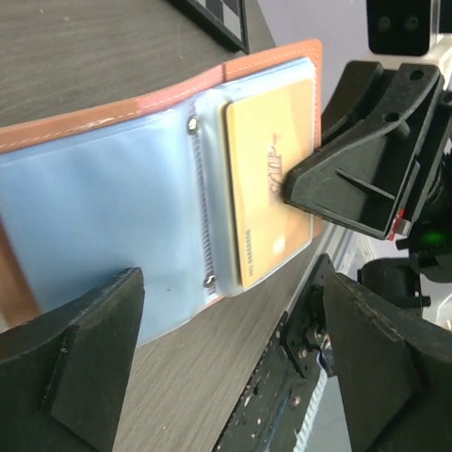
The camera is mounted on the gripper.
hey, in this photo is the card holder at 110,197 on the left or right side of the yellow-orange credit card?

left

When the yellow-orange credit card is moved to the card holder at 110,197, is the motion up or down in the image?

down

